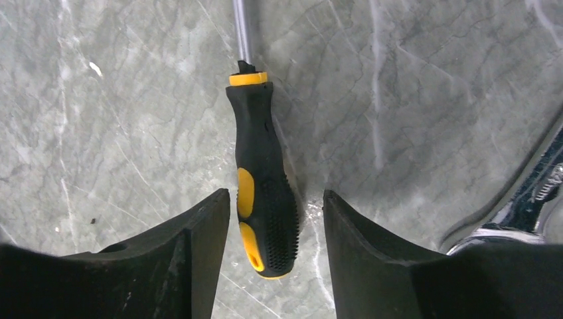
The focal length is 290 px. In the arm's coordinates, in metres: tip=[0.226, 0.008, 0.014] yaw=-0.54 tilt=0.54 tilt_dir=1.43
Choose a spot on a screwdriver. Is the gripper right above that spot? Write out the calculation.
Screwdriver: at (266, 206)
Spot straight below the gripper: (275, 194)
Gap right in the picture ≈ 0.001 m
Gap up in the picture ≈ 0.004 m
Picture right, in the arm's axes = (cos(yaw), sin(yaw)) = (cos(-0.54), sin(-0.54)) = (0.858, -0.514)
Picture up, in the arm's axes = (-sin(yaw), cos(yaw)) = (0.514, 0.858)
Move = gap right * picture right + gap up * picture up = 0.001 * (0.858, -0.514) + 0.004 * (0.514, 0.858) = (0.003, 0.003) m
Goal = tip + move = (0.226, 0.008) + (0.003, 0.003) = (0.229, 0.011) m
Distance to move = sqrt(0.003^2 + 0.003^2) = 0.004 m
Lined up (within 0.02 m)? 0.004 < 0.02, so yes
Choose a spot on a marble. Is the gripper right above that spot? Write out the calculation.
Marble: at (419, 82)
Spot straight below the gripper: (275, 194)
Gap right in the picture ≈ 0.062 m
Gap up in the picture ≈ 0.057 m
Picture right, in the arm's axes = (cos(yaw), sin(yaw)) = (cos(-0.54), sin(-0.54)) = (0.858, -0.514)
Picture up, in the arm's axes = (-sin(yaw), cos(yaw)) = (0.514, 0.858)
Move = gap right * picture right + gap up * picture up = 0.062 * (0.858, -0.514) + 0.057 * (0.514, 0.858) = (0.082, 0.017) m
Goal = tip + move = (0.226, 0.008) + (0.082, 0.017) = (0.308, 0.025) m
Distance to move = sqrt(0.082^2 + 0.017^2) = 0.084 m
Lined up (within 0.02 m)? 0.084 >= 0.02, so no
